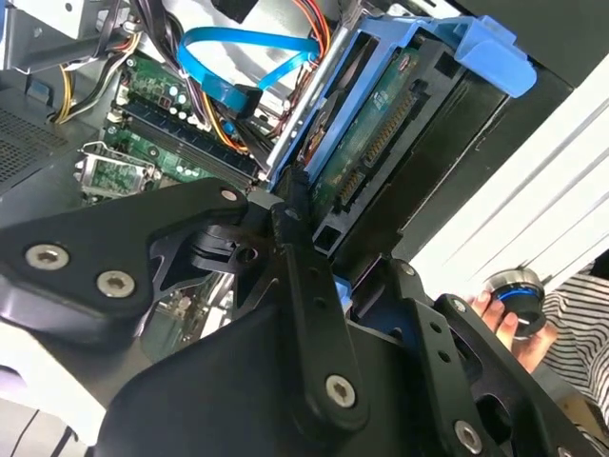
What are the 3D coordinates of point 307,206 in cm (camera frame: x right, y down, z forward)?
(0.2, -0.7, 13.4)

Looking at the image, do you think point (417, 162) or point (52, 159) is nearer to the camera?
point (417, 162)

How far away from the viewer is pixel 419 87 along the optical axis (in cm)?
10.5

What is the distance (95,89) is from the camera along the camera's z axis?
343mm

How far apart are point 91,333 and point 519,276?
1.546ft

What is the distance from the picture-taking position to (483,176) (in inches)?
7.75

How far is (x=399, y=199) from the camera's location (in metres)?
0.119

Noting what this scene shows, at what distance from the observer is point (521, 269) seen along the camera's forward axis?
44.1cm

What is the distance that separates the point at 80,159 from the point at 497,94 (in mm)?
371

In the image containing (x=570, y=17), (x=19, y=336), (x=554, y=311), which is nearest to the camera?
(x=19, y=336)

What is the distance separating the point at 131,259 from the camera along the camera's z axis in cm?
7.2

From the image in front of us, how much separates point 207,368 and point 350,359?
0.084 ft

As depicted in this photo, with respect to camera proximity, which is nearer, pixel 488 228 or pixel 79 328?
pixel 79 328

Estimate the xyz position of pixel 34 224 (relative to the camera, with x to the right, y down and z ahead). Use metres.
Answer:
(-0.049, 0.000, 0.069)

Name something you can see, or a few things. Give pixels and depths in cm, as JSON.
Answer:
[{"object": "disk", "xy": [381, 143], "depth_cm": 11.4}]

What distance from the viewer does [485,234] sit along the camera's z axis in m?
0.421

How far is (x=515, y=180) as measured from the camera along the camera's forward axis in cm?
38.2
